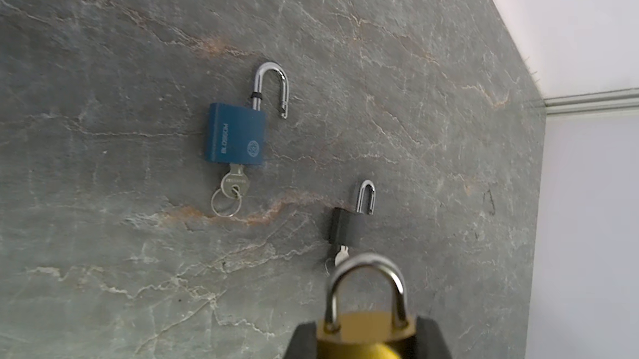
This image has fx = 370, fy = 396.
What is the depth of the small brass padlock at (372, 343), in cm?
8.6
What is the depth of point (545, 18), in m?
0.66
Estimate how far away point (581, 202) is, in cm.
73.2
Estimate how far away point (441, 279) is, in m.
0.44
